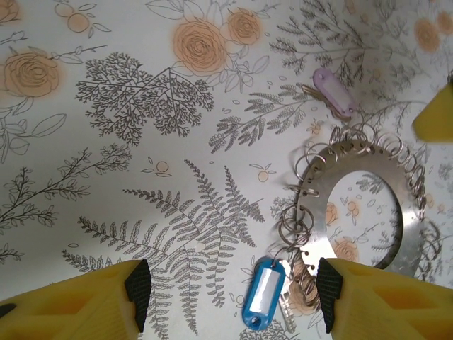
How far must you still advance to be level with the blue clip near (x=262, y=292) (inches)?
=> about 2.7 in
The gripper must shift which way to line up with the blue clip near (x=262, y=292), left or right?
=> right
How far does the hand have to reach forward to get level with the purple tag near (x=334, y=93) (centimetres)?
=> about 17.1 cm
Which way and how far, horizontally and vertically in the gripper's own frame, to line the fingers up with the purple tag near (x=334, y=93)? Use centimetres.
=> right: 8.8 cm / up: 2.9 cm
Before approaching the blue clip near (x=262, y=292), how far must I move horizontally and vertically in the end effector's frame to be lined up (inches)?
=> right: 0.8 in / down: 3.5 in
